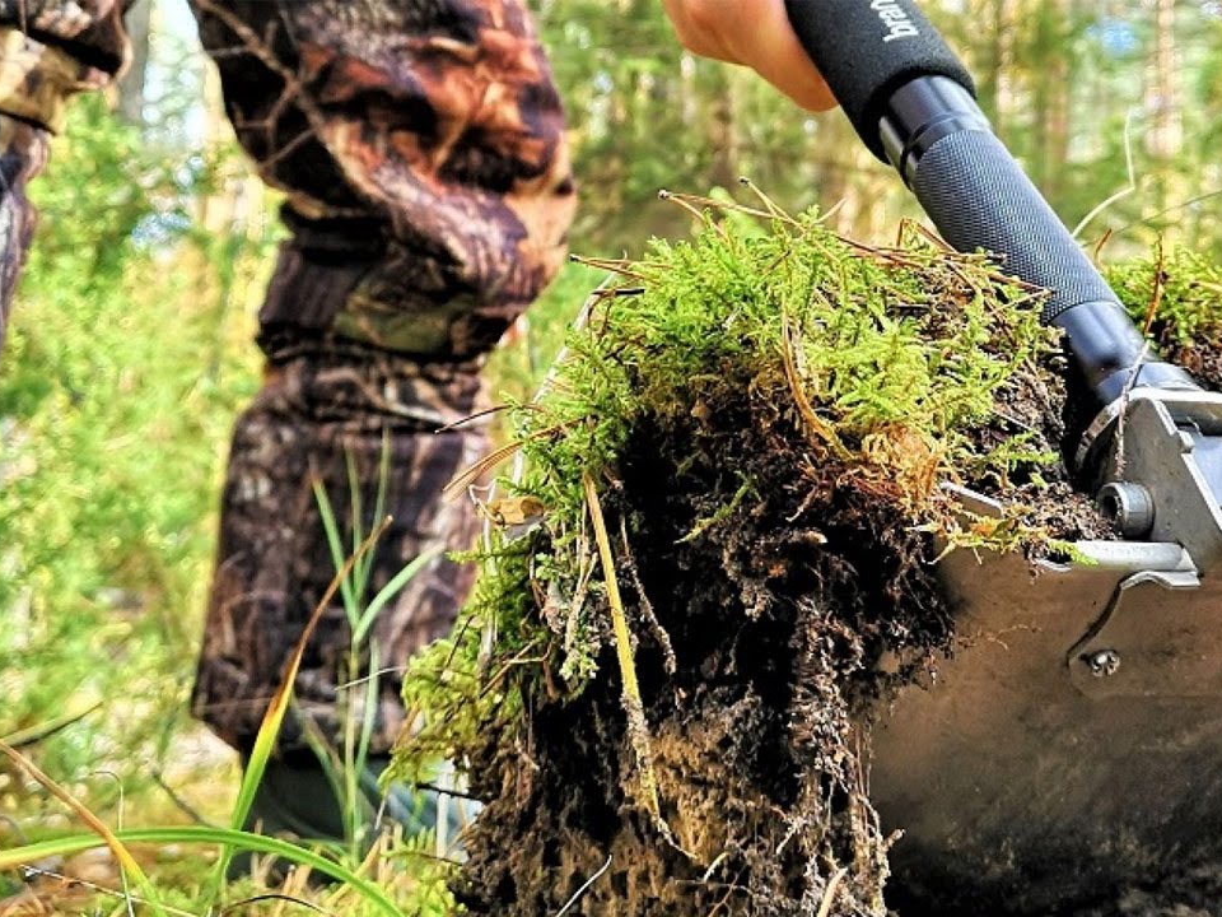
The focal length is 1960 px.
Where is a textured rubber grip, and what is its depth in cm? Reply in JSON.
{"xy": [1006, 219], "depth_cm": 61.4}
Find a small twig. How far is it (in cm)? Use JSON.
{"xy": [33, 732], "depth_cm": 93.4}
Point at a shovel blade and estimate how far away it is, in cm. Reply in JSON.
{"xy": [1134, 710], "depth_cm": 55.9}
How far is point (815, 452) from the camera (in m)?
0.51
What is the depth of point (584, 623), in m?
0.51
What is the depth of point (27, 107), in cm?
67.5
